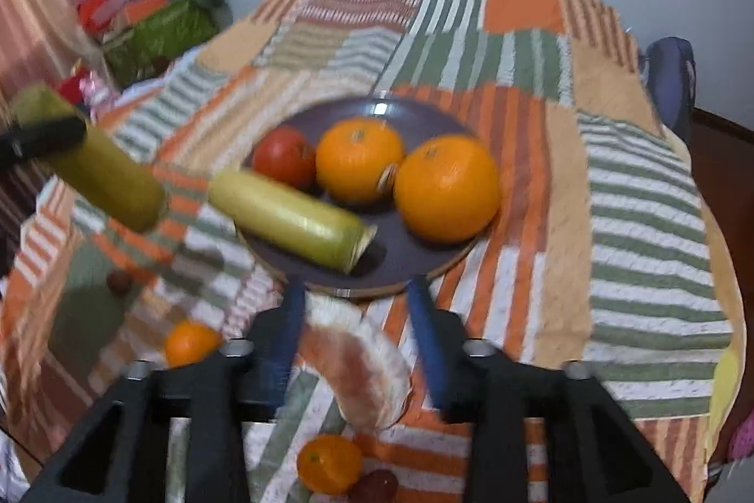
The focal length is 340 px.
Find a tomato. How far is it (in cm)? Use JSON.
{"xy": [284, 158], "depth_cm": 22.5}
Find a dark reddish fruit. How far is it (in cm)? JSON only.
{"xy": [374, 490], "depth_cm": 11.6}
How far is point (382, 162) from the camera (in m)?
0.212
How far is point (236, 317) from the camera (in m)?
0.201
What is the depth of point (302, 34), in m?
0.439
